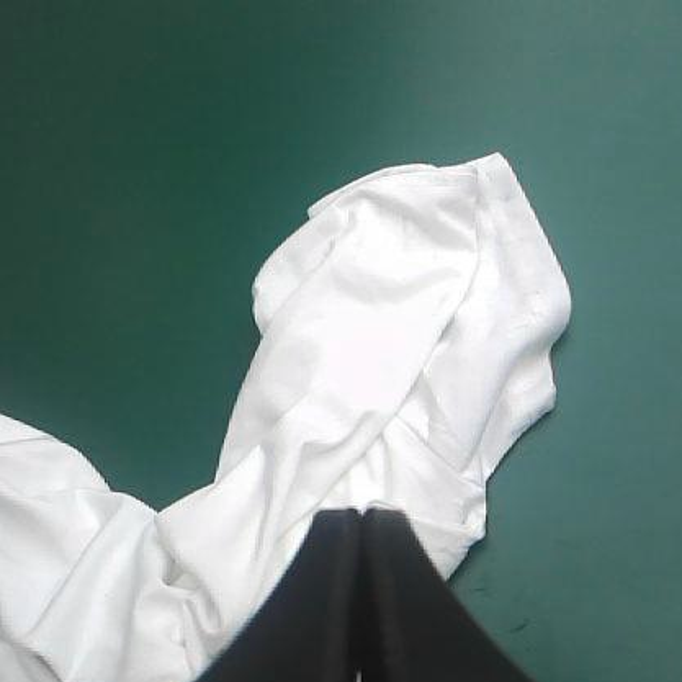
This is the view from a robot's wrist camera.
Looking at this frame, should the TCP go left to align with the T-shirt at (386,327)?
No
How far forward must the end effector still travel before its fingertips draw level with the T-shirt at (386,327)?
Approx. 302 mm.
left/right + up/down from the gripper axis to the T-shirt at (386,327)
Right 16 mm, down 65 mm.
